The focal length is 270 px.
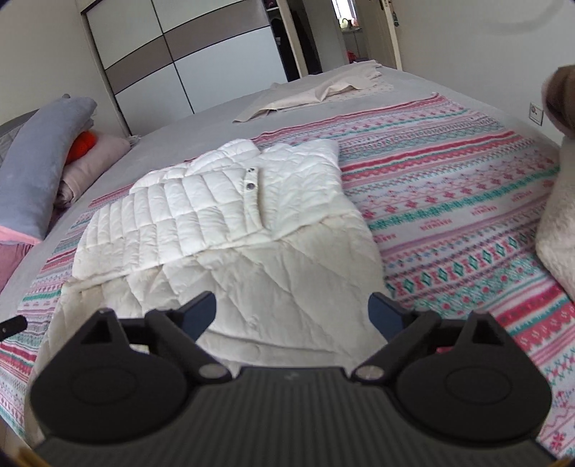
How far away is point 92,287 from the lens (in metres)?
0.320

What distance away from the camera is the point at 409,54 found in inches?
60.22

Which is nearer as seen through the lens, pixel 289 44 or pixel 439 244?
pixel 439 244

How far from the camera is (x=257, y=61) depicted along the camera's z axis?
1809 millimetres

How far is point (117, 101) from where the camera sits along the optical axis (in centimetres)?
192.8

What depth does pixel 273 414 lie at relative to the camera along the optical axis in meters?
0.043

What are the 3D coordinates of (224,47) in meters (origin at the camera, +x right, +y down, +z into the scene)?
(-0.530, -1.472, 1.712)

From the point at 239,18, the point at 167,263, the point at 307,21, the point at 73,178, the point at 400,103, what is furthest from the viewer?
the point at 307,21

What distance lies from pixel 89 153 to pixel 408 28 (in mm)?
2159

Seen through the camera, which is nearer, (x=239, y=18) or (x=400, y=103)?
(x=400, y=103)

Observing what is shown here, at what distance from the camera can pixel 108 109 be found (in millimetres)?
1853

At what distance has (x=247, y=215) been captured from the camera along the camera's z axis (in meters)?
0.311

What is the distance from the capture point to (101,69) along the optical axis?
167.9cm

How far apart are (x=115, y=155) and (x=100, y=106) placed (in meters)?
1.222

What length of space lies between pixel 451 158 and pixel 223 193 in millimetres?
342

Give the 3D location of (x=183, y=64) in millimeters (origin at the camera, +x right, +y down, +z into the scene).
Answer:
(-895, -1400, 1779)

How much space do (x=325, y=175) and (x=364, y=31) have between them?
103.07 inches

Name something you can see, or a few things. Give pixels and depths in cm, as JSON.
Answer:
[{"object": "snap placket", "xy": [251, 193], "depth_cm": 33.7}, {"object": "beige garment", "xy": [323, 90], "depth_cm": 80.4}]
